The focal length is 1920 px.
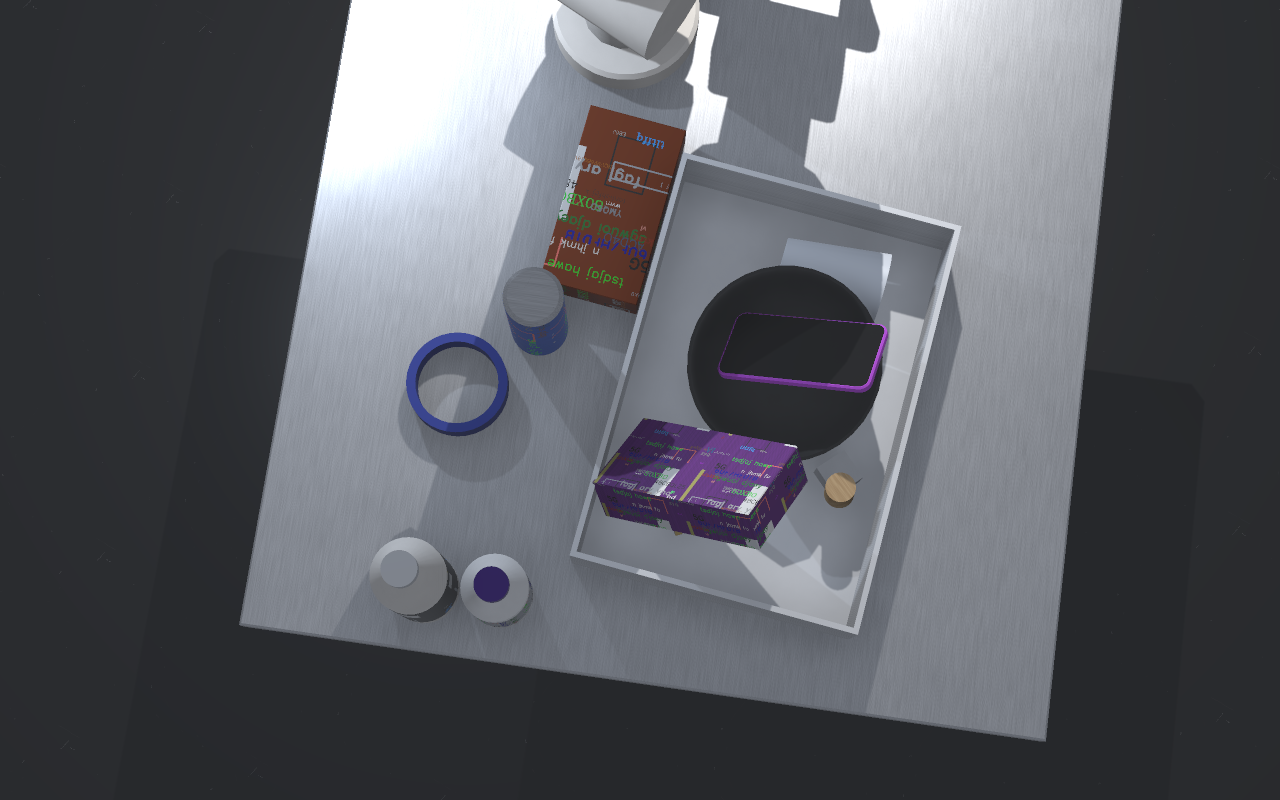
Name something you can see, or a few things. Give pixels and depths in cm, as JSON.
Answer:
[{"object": "bottle", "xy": [414, 580], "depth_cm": 155.5}, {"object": "box", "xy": [614, 208], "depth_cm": 176.9}]

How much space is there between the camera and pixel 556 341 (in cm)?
174.6

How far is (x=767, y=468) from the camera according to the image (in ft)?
5.354

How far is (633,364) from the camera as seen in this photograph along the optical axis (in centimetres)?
177.9

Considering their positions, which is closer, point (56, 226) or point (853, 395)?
point (853, 395)

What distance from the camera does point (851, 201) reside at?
173.4 centimetres

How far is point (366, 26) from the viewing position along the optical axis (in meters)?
1.839

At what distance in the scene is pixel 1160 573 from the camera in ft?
8.383

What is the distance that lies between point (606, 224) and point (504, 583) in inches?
14.15

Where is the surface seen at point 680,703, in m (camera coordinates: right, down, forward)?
(0.053, 0.399, 2.521)

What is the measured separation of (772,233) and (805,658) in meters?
0.397

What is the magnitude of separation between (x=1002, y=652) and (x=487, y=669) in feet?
3.146

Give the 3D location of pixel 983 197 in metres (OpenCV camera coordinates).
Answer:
(0.325, -0.191, 1.813)

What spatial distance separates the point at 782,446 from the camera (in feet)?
5.409

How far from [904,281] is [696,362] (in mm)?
221

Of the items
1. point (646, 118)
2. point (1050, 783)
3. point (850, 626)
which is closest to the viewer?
point (850, 626)

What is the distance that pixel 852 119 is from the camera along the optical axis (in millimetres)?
1825

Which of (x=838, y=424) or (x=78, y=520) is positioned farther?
(x=78, y=520)
